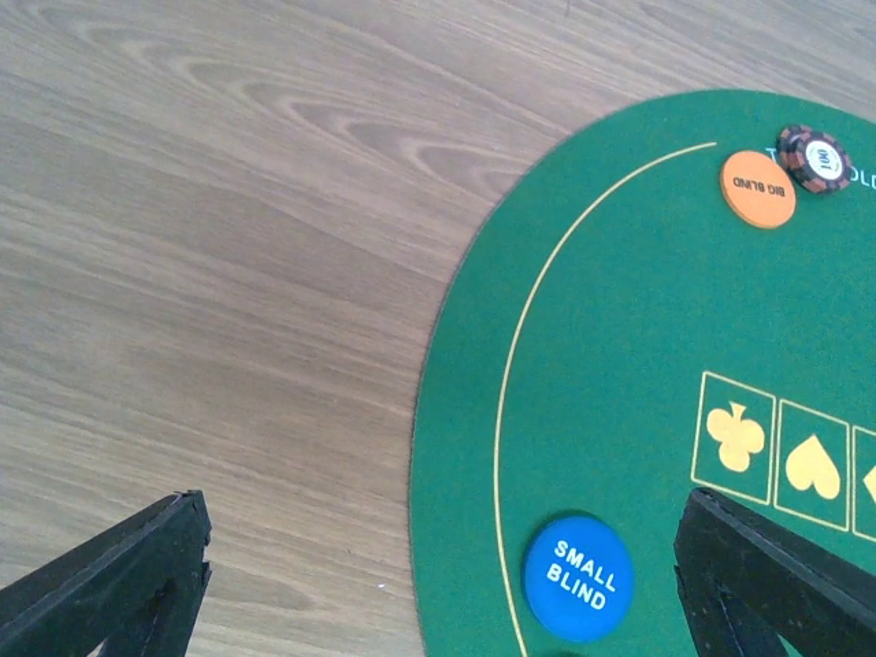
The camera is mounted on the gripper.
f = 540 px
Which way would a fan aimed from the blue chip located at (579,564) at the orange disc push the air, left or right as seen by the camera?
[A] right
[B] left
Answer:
A
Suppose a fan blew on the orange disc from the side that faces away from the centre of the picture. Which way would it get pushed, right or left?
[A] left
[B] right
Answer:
A
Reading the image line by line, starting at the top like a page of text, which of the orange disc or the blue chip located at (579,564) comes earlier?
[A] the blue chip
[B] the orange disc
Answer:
B
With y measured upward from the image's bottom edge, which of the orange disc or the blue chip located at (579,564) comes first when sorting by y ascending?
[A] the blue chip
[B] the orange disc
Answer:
A
